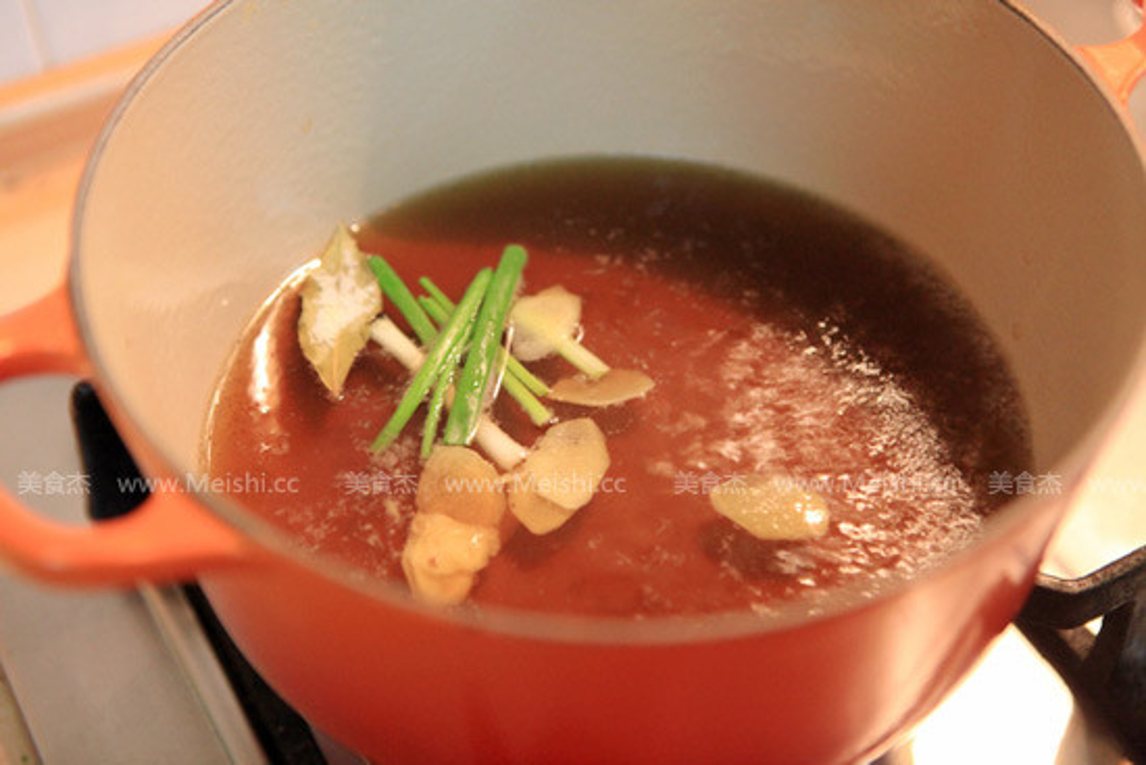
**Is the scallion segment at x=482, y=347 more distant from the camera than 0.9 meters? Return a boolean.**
False

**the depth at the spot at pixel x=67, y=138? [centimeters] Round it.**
It's 56 centimeters away.

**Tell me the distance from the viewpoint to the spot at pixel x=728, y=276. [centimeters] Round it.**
49 centimeters.

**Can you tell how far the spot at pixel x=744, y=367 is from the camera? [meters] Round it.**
The camera is 0.46 meters from the spot at pixel x=744, y=367.

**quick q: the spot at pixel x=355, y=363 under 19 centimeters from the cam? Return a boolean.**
False

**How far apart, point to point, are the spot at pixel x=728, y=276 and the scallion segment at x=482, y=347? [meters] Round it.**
Roughly 0.08 meters.

